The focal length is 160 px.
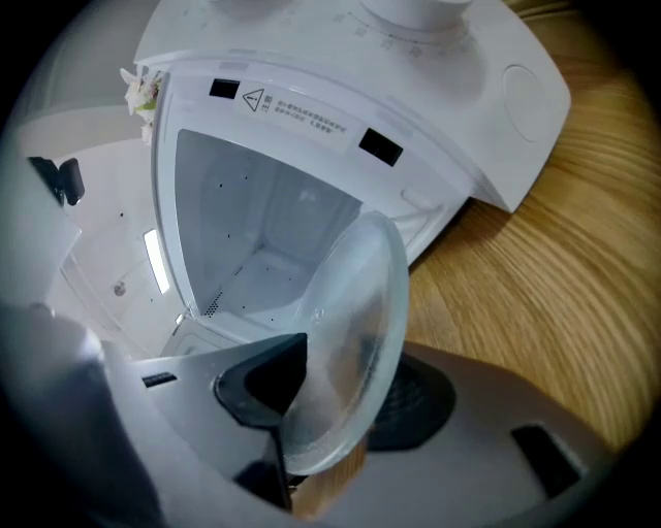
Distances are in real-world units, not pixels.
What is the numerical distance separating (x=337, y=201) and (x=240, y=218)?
20.2 cm

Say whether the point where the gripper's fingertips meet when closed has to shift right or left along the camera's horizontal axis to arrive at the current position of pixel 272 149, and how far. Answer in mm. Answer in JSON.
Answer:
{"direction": "left", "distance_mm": 29}

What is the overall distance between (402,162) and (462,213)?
0.07 m

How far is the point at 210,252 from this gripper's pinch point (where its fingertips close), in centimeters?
21.8

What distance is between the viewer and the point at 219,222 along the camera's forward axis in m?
0.20

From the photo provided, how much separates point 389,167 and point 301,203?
29.0 cm

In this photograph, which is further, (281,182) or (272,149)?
(281,182)

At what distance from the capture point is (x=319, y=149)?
0.247 feet

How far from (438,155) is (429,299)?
0.324ft

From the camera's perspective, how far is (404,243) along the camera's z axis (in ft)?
0.34

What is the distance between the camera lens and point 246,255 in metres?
0.35

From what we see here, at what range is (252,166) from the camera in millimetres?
216

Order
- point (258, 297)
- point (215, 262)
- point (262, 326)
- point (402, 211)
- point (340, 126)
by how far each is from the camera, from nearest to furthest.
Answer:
point (340, 126) → point (402, 211) → point (215, 262) → point (262, 326) → point (258, 297)

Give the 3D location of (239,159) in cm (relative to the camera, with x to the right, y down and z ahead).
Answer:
(-13.0, -13.7, 17.1)

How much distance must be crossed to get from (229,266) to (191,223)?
0.17 metres

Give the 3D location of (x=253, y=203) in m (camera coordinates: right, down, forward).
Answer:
(-0.166, -0.115, 0.289)

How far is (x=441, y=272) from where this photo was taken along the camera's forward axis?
0.11 m

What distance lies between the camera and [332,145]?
0.07 metres

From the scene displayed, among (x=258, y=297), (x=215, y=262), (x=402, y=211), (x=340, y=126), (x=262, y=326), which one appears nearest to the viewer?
(x=340, y=126)

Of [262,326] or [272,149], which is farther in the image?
[262,326]

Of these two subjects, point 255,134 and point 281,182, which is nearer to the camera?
point 255,134

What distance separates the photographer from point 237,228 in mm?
272

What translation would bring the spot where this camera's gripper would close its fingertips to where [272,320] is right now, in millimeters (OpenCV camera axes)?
(-120, 70, 187)

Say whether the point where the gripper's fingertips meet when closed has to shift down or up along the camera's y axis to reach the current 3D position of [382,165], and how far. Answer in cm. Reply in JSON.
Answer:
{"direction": "up", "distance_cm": 10.6}

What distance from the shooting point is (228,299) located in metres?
0.26

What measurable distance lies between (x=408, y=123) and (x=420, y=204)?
0.05 m

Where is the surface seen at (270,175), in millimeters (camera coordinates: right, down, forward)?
(-132, -173, 284)
